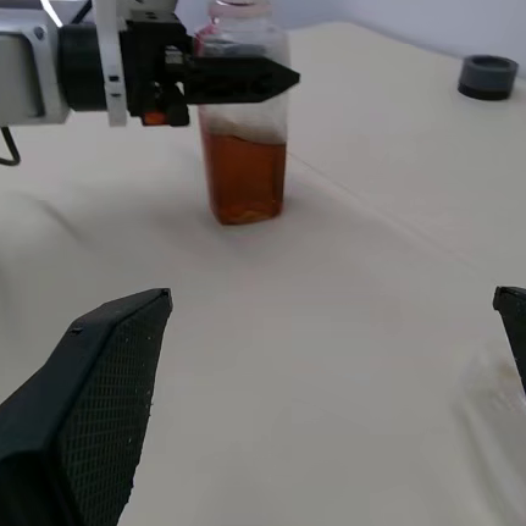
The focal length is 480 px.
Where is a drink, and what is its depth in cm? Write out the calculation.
Position in the image: (244, 170)
Opposite edges: (208, 177), (283, 177)
Apparent size = 283 - 208 = 75 px
Physical size ~ 5.6 cm
Distance from the camera = focal length * physical size / apparent size = 480 * 5.6 / 75 = 35.8 cm
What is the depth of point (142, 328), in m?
0.085
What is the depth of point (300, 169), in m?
0.436
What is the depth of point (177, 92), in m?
0.285
